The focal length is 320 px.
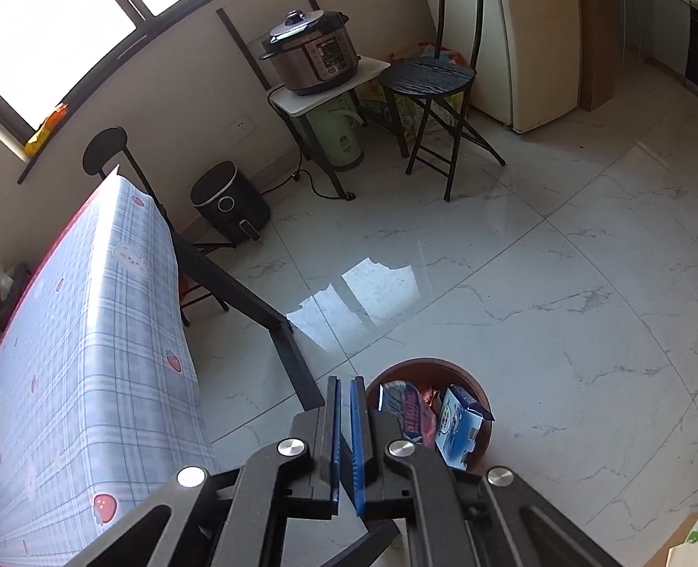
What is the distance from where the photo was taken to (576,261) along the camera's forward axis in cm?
81.0

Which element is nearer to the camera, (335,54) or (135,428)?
(135,428)

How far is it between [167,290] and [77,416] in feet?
0.804

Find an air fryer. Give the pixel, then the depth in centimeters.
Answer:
[231, 203], 115.2 centimeters

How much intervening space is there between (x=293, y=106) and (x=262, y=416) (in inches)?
39.09

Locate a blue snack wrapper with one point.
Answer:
(406, 407)

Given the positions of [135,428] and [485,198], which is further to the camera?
[485,198]

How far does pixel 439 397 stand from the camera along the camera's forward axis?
637mm

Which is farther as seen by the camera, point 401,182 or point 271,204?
point 271,204

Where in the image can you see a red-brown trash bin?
(469, 373)

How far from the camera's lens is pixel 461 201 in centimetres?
105.2

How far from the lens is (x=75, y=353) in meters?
0.233

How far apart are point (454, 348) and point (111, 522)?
83.5cm

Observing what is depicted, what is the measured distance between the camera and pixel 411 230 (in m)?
1.062

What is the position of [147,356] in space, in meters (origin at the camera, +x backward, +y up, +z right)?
(-0.279, -0.073, -0.209)

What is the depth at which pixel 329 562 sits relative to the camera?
38.6cm

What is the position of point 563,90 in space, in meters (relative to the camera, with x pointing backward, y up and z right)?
(-0.970, 0.848, 0.928)

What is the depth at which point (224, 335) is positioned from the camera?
1112mm

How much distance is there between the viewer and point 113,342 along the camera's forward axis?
0.249 meters

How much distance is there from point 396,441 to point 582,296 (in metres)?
0.953
